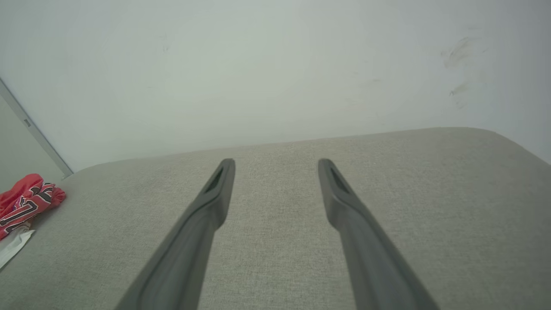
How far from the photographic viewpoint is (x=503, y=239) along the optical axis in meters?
0.212

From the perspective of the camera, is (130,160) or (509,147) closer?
(509,147)

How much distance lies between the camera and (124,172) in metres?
0.525

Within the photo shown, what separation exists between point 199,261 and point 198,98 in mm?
645

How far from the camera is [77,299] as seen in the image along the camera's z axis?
24.7 centimetres

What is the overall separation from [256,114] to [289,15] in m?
0.269

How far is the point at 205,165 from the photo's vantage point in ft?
1.507

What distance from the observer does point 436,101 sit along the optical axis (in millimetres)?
544

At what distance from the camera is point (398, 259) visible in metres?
0.061

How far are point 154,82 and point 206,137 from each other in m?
0.227

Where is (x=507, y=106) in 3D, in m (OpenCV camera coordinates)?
(0.610, -0.118, 0.519)

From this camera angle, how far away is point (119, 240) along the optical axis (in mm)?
312

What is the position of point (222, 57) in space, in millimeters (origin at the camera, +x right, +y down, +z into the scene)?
(-140, -257, 571)

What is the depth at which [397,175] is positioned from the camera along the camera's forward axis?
32.2cm

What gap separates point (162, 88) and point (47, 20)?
397mm

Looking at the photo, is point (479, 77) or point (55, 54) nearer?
point (479, 77)

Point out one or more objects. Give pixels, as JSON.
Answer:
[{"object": "thin grey strip", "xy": [36, 136]}]

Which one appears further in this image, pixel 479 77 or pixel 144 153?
pixel 144 153
